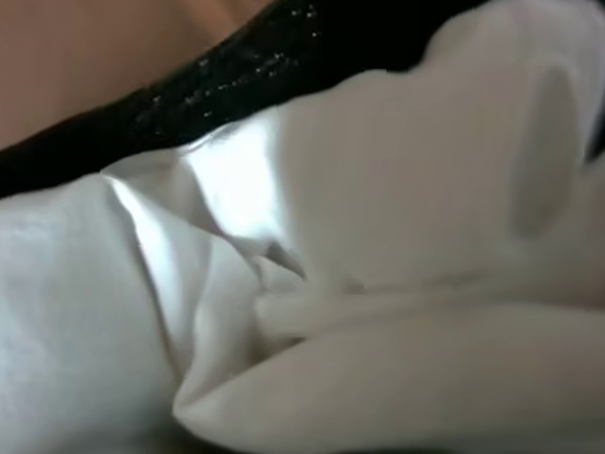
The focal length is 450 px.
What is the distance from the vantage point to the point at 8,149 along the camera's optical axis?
0.353 ft

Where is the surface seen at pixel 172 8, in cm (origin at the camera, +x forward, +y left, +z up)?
(11.6, 3.4, 5.8)

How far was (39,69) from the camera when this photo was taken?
4.42 inches

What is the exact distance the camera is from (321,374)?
3.19 inches

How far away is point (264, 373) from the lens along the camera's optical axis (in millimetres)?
82

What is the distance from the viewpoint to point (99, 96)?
115 millimetres

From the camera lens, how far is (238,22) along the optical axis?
0.12 meters

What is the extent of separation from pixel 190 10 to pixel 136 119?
0.04 meters

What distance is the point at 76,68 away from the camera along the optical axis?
0.373ft

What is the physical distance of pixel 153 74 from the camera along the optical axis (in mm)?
116

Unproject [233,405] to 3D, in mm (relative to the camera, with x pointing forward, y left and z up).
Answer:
(79, 13, -32)

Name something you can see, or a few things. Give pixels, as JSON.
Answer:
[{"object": "white shirt", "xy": [414, 187]}]
